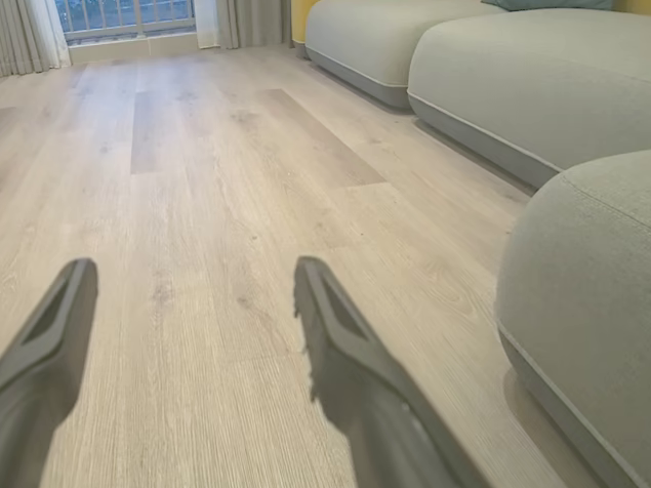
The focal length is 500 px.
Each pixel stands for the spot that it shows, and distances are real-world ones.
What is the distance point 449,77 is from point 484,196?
1.509 ft

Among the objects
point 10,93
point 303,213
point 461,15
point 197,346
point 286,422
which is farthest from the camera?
point 10,93

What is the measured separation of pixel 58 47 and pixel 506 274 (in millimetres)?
3428

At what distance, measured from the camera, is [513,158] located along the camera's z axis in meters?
1.382

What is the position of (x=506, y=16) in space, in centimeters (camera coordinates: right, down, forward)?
(54.9, -70.0, 164.5)

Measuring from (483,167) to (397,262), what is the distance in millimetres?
570

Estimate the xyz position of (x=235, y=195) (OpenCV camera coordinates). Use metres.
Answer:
(-0.247, -0.134, 1.366)

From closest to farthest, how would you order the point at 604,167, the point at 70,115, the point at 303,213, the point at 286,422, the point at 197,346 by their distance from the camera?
the point at 604,167 < the point at 286,422 < the point at 197,346 < the point at 303,213 < the point at 70,115

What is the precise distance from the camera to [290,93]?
2293 mm

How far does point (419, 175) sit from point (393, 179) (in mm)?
77

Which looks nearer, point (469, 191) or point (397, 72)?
point (469, 191)

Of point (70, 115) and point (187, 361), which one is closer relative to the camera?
point (187, 361)

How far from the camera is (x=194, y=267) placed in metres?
1.053

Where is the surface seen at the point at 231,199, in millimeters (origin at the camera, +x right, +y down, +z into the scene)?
(-254, -121, 1343)

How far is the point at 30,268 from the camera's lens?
1.027 metres

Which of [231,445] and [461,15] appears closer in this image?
[231,445]

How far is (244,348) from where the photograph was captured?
0.850 metres

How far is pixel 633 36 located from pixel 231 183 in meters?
1.022

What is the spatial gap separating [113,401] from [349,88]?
1.920 meters

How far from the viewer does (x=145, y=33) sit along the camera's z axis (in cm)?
344.9

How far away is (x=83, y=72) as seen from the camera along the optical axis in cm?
294.0

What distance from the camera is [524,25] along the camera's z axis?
4.878 ft

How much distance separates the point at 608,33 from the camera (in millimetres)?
1306
